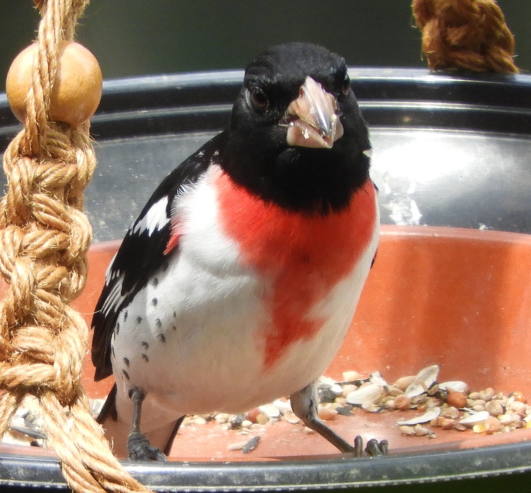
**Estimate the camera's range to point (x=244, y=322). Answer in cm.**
35.0 centimeters

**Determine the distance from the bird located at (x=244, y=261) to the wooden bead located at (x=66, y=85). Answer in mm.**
82 millimeters

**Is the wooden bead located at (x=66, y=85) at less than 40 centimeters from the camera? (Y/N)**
Y

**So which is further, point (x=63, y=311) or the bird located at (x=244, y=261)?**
the bird located at (x=244, y=261)

